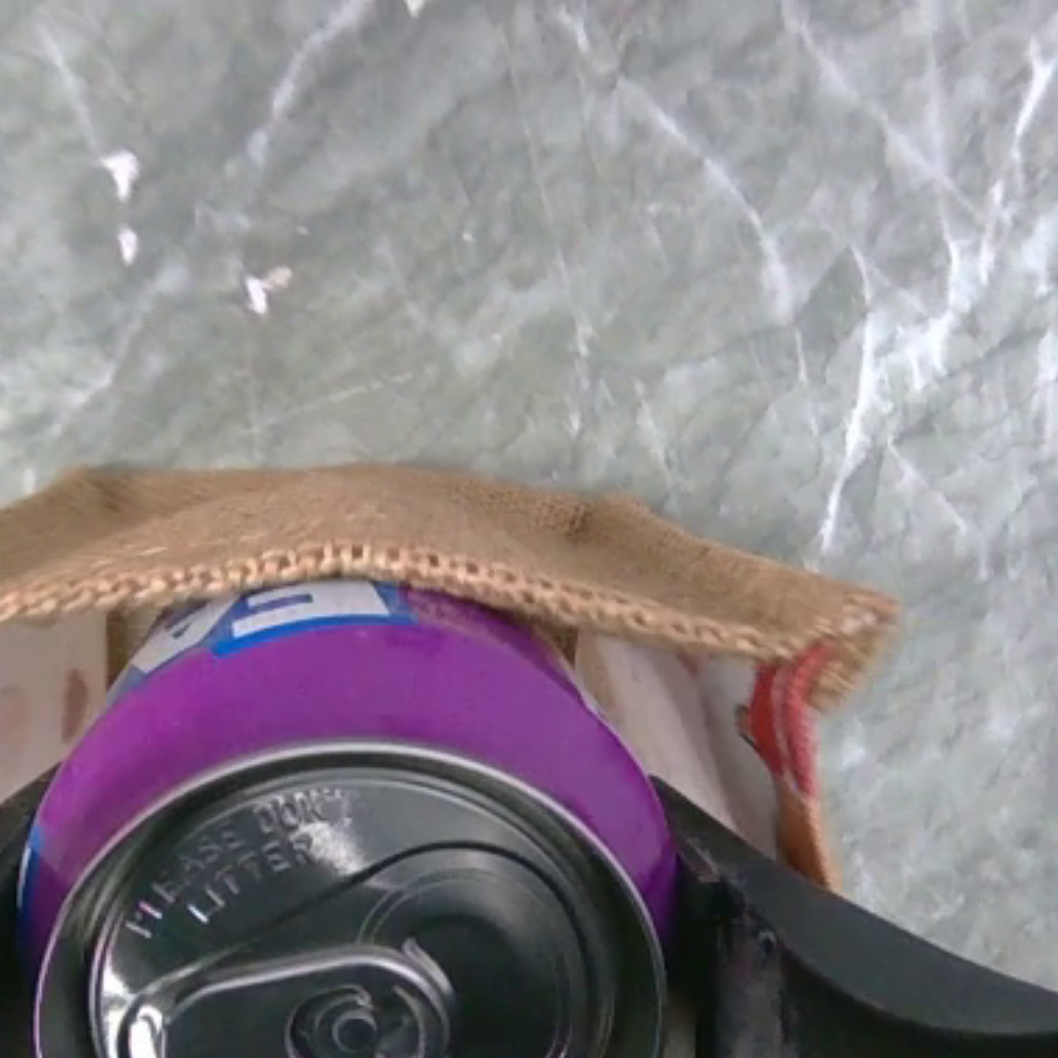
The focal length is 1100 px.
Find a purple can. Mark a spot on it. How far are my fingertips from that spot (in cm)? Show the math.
Where the fingertips would meet: pixel (394, 786), depth ≈ 14.9 cm
Purple can: pixel (344, 891), depth ≈ 9.5 cm
Ahead = object depth − fingertip depth = 9.5 − 14.9 = -5.4 cm
Right of the fingertips ≈ -0.3 cm
Down from the fingertips ≈ 0.3 cm
Straight-line distance = √(ahead² + right² + down²) = √((-5.4)² + (-0.3)² + 0.3²) = 5.4 cm
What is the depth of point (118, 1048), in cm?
9.5
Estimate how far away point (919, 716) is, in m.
0.267
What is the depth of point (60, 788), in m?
0.106
